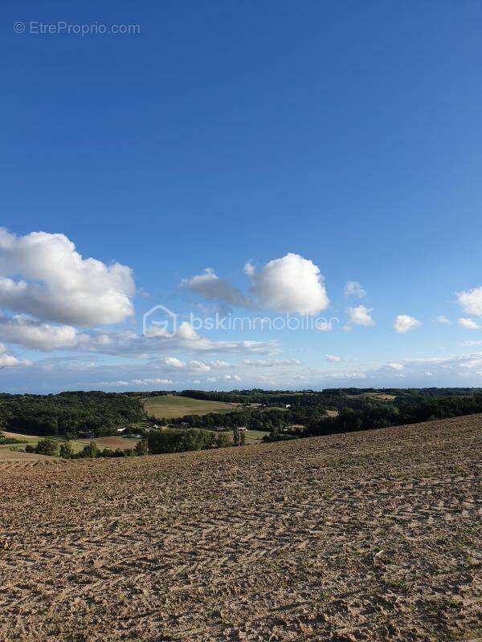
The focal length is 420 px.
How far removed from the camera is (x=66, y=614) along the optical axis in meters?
7.78

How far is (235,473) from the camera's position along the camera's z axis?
2256cm

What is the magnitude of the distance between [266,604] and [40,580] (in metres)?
5.32

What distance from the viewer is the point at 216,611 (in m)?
7.44

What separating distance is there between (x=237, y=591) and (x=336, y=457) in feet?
60.8

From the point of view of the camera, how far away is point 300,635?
652 centimetres

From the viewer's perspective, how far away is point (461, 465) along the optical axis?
61.8 feet

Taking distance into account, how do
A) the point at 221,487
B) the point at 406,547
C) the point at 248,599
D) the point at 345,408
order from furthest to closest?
1. the point at 345,408
2. the point at 221,487
3. the point at 406,547
4. the point at 248,599

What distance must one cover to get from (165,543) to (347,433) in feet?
120

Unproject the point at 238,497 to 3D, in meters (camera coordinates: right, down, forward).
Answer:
(-0.11, 6.87, 16.17)

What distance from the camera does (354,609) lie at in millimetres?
7141

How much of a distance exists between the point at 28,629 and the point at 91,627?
113cm

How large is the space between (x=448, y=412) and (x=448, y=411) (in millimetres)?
220

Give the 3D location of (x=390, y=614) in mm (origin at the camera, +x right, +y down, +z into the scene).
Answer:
(2472, 4871, 6891)

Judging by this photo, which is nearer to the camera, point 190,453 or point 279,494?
point 279,494

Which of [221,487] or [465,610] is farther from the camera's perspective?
[221,487]

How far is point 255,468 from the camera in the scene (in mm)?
23984

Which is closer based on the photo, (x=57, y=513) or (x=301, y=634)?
(x=301, y=634)

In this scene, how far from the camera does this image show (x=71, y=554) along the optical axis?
10.8 metres

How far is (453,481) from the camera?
15.9m

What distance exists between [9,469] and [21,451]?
34.9 m

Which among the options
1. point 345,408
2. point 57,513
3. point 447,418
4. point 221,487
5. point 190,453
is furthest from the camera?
point 345,408

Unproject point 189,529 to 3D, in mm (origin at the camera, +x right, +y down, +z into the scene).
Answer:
(-1529, 6152, 12258)
